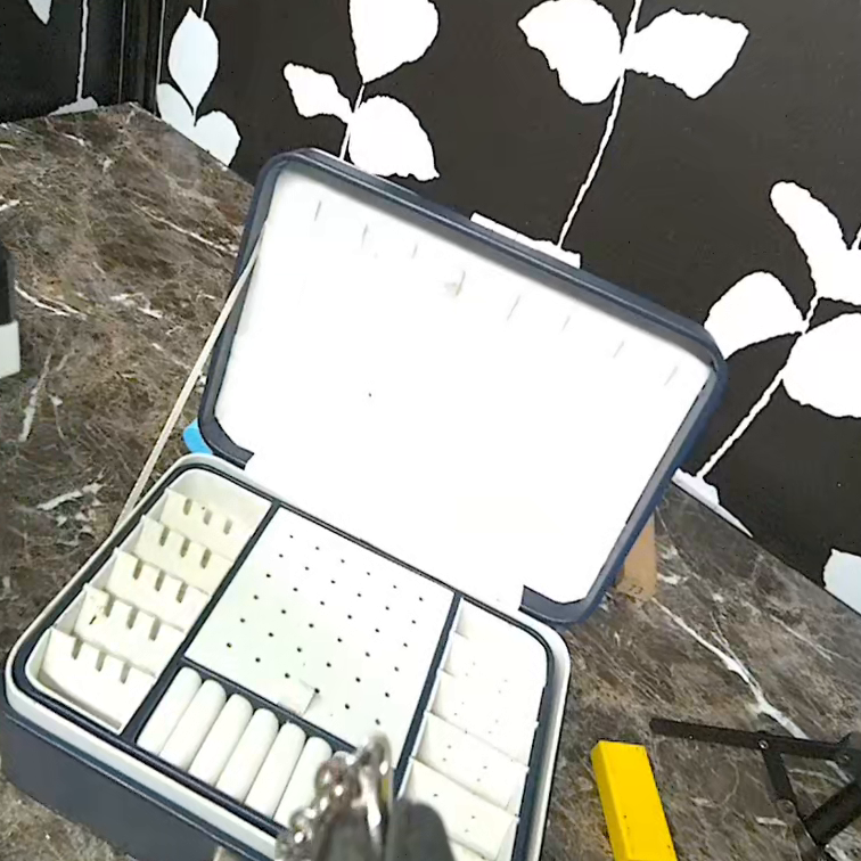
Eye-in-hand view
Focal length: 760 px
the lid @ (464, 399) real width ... 22.8 centimetres
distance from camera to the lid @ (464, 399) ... 38.6 centimetres
